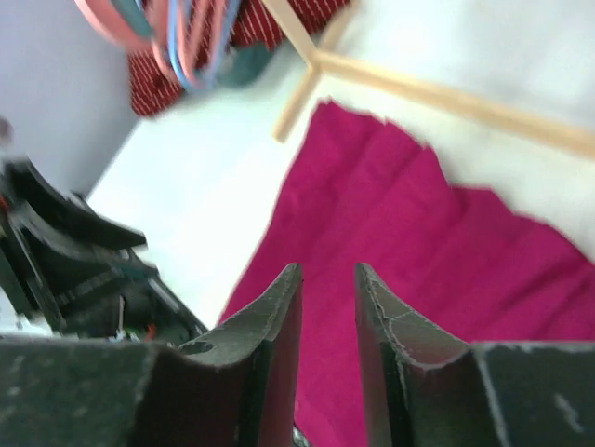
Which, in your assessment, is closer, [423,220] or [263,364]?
[263,364]

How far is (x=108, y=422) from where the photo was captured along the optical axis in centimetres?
3.2

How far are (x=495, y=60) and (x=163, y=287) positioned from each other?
0.60 meters

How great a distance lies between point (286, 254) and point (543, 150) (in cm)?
35.8

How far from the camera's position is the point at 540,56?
0.50 m

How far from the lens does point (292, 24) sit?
21.14 inches

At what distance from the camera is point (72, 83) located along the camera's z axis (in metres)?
0.71

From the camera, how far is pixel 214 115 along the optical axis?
711 mm

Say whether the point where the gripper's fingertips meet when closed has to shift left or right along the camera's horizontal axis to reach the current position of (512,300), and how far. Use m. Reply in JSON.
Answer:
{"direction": "right", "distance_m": 0.223}

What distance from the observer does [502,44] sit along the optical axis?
1.719 ft

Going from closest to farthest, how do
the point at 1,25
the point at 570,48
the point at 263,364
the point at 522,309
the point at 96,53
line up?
1. the point at 263,364
2. the point at 522,309
3. the point at 570,48
4. the point at 1,25
5. the point at 96,53

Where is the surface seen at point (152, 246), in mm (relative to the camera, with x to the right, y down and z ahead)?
(-243, 39, 704)

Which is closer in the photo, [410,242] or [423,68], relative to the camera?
[410,242]

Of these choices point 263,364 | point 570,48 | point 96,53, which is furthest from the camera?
point 96,53

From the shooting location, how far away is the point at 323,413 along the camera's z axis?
1.653ft

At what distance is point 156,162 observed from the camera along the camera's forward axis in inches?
29.31

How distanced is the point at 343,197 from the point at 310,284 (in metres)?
0.12

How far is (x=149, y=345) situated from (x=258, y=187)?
1.996 ft

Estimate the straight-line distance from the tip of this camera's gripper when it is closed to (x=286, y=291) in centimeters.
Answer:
3.9

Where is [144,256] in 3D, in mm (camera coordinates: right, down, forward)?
(-259, 56, 707)

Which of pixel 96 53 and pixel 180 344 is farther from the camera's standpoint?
pixel 96 53

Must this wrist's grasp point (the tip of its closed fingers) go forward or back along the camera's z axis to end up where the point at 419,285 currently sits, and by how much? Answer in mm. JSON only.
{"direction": "forward", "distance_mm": 321}

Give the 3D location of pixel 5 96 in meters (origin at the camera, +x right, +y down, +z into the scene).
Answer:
(-0.450, -0.196, 0.658)

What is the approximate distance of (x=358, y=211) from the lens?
1.706 ft

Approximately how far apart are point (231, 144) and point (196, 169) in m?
0.07

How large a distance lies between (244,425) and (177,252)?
2.116ft

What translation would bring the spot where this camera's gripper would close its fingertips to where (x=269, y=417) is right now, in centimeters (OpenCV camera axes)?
(-1.6, 1.8, -7.5)
